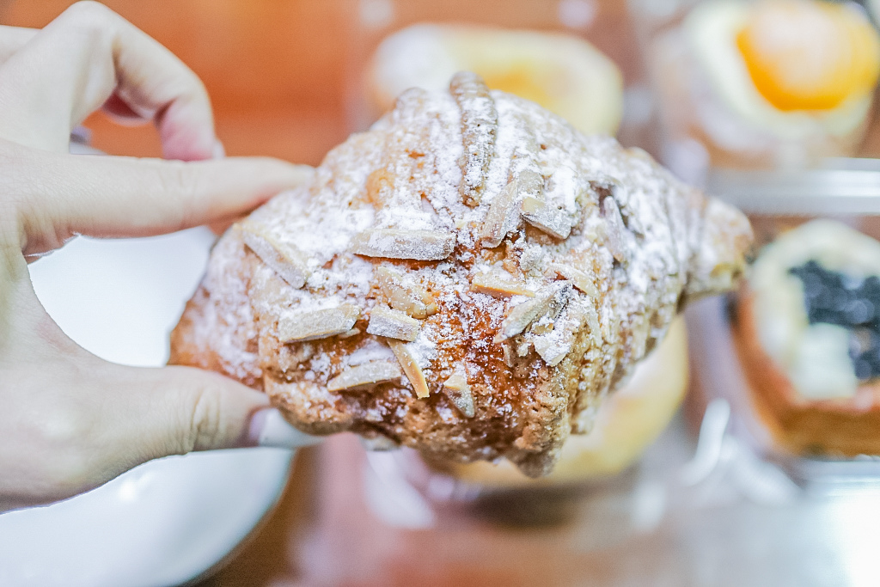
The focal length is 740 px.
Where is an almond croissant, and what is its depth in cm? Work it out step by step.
Location: (457, 280)
Edges: (172, 337), (748, 227)
Span in the image = sqrt((748 - 172)**2 + (337 - 227)**2) = 586 px
Real span ~ 12.1 cm
Depth = focal length * real span / span in the image = 740 * 12.1 / 586 = 15.3 cm
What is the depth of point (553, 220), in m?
0.15
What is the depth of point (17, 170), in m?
0.15
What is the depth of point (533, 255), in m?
0.15
